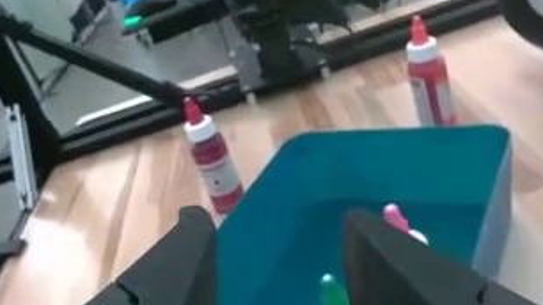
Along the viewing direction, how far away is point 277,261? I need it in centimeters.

About 48.3 centimeters.

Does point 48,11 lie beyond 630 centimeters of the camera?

No.

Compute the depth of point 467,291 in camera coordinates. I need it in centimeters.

About 7.4 centimeters.

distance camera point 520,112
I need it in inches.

About 22.5 inches.

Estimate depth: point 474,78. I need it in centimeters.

About 65.8 centimeters.

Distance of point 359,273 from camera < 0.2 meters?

Yes.

